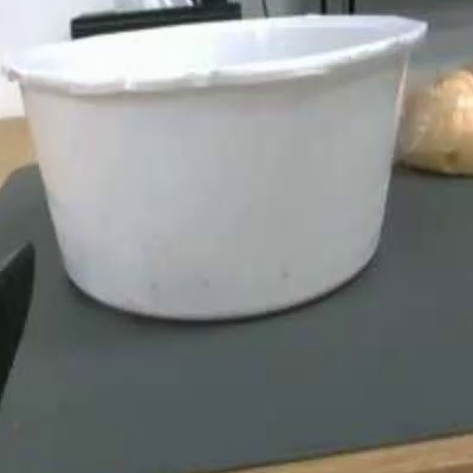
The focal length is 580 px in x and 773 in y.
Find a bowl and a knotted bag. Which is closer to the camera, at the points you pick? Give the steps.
Bowl: at (218, 160), depth ≈ 24.1 cm
Knotted bag: at (460, 122), depth ≈ 41.6 cm
Comparison: 24.1 < 41.6
Closer: bowl
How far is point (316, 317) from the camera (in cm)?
28.1
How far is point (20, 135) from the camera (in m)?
0.68
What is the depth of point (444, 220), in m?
0.36
